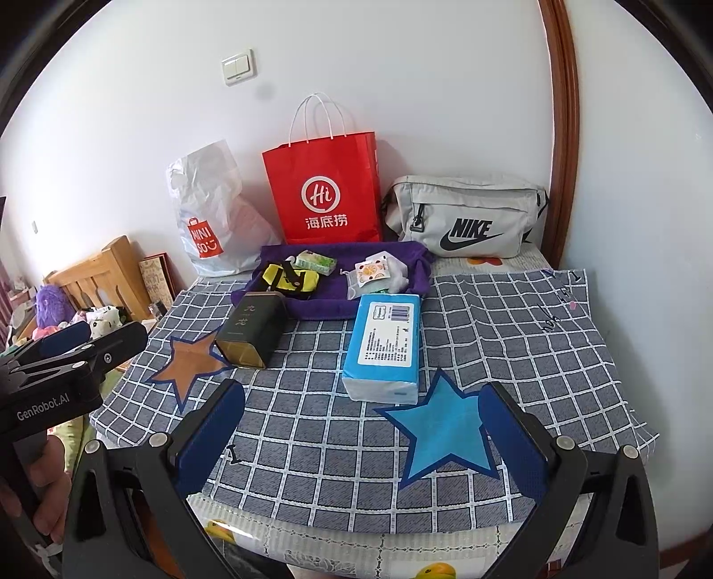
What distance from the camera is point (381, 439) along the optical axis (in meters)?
0.298

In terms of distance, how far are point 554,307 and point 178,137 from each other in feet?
3.386

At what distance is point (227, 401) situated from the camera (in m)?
0.091

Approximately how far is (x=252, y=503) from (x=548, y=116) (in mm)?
960

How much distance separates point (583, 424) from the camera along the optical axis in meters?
0.247

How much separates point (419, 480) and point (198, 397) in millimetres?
341

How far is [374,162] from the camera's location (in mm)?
540

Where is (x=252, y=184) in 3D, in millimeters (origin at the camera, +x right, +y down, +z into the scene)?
(-297, -323, 657)

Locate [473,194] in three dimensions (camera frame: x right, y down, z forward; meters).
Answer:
(0.237, -0.232, 0.520)

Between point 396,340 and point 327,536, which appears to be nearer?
point 327,536

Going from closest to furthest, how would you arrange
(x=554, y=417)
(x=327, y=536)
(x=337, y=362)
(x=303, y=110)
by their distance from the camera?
1. (x=327, y=536)
2. (x=554, y=417)
3. (x=337, y=362)
4. (x=303, y=110)

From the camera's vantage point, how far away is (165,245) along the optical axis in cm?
79.8

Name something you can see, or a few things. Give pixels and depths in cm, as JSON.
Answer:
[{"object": "red paper bag", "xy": [325, 191], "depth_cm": 54.8}, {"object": "green packet", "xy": [316, 262], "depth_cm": 55.0}, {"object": "grey checked cloth", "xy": [334, 445], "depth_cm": 29.7}, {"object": "purple tray", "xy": [267, 254], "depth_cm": 60.3}, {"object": "yellow pouch", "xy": [290, 278], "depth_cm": 52.5}, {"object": "white sachet", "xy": [374, 271], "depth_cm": 50.7}]

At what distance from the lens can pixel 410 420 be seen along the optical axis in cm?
31.1

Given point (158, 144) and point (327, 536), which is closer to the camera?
point (327, 536)

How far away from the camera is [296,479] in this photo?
0.875ft

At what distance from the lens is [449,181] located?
0.521 m

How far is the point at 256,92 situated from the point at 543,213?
829mm
